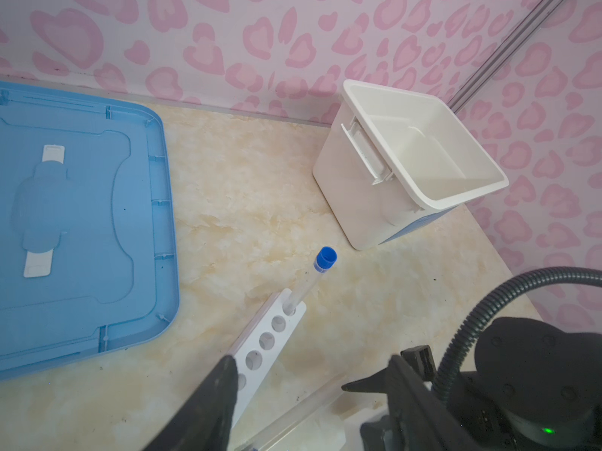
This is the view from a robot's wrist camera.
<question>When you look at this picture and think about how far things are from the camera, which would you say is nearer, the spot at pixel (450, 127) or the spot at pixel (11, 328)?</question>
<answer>spot at pixel (11, 328)</answer>
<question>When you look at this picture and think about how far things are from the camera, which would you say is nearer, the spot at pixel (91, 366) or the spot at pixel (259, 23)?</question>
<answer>spot at pixel (91, 366)</answer>
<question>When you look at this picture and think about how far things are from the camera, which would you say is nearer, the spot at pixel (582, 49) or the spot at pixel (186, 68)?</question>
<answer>spot at pixel (186, 68)</answer>
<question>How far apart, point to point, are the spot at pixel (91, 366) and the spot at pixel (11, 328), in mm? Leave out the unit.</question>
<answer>72</answer>
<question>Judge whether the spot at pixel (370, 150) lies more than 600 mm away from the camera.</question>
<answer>No</answer>
